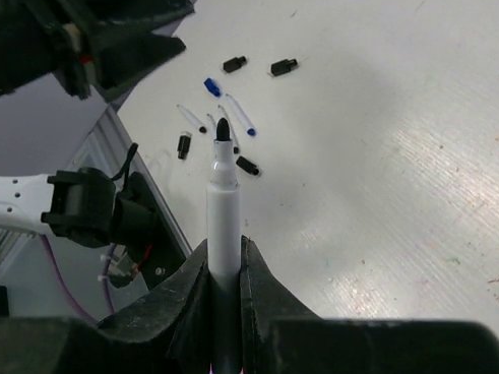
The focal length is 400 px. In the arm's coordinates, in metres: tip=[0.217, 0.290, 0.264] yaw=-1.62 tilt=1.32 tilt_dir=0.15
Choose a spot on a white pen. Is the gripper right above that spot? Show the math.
White pen: pixel (225, 220)
Spot straight below the gripper: (424, 308)
Error right in the image ≈ 0.027 m, after correcting for the viewing angle (in raw pixels, the point is left of the landing spot)
Error up in the image ≈ -0.003 m
Image right, in the arm's axes = (cos(yaw), sin(yaw)) = (cos(-1.62), sin(-1.62)) = (-0.049, -0.999)
Image up, in the arm's axes = (-sin(yaw), cos(yaw)) = (0.999, -0.049)
Move = error right × image right + error up × image up = 0.027 × (-0.049, -0.999) + (-0.003) × (0.999, -0.049) = (-0.004, -0.027) m
Target = tip + move = (0.217, 0.290) + (-0.004, -0.027) = (0.213, 0.263) m
Length of the move = √((-0.004)² + (-0.027)²) = 0.027 m
Lined up (within 0.02 m)? 0.027 ≥ 0.02, so no
